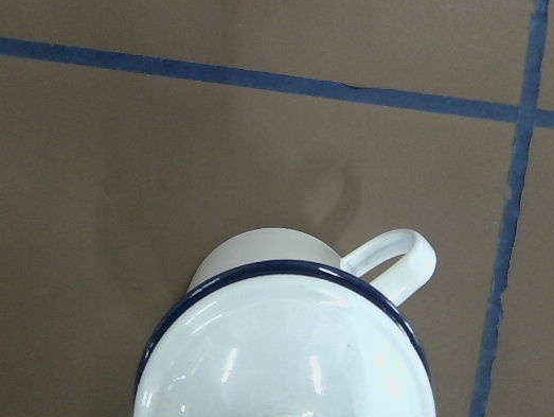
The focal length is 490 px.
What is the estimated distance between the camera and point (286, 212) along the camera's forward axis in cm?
28.1

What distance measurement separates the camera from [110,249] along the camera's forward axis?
0.281 metres

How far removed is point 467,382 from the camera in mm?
293

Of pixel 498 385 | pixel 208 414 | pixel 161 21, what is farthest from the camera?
pixel 498 385

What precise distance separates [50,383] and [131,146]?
0.147 meters

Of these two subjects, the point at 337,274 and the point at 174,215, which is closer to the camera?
the point at 337,274

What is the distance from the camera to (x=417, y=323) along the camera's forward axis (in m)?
0.289

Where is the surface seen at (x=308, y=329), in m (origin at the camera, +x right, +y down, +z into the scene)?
(0.010, 0.040, 0.164)

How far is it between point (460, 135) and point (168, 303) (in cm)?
19.1

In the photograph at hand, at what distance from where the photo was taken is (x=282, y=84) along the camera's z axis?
274 millimetres

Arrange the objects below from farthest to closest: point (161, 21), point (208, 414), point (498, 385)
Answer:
point (498, 385), point (161, 21), point (208, 414)

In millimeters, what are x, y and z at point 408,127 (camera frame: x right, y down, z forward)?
(73, -45, 278)

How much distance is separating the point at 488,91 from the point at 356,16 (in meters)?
0.085

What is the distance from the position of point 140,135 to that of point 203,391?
160mm

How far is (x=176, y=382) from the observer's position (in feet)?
0.544

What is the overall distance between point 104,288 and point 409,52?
0.717 ft

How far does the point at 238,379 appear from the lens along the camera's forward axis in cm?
16.1

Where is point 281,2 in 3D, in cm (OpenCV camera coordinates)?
(0.2, -11.4, 26.9)

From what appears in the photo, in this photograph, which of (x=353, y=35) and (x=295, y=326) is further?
(x=353, y=35)

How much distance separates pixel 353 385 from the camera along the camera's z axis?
164mm

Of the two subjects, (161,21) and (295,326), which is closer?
(295,326)

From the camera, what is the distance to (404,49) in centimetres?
27.3

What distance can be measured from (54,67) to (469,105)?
0.234 m
